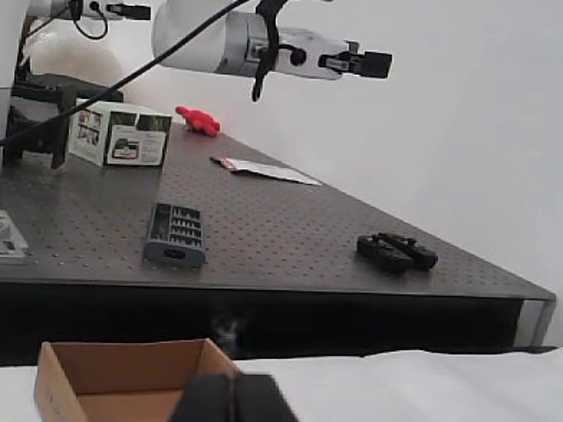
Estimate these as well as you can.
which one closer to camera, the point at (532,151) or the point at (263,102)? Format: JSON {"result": "point at (532,151)"}
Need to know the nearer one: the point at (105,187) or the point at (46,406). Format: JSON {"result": "point at (46,406)"}
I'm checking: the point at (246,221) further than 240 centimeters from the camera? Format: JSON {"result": false}
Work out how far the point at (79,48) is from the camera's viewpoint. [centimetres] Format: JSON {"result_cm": 197.5}
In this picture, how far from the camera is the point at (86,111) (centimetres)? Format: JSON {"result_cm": 116.7}
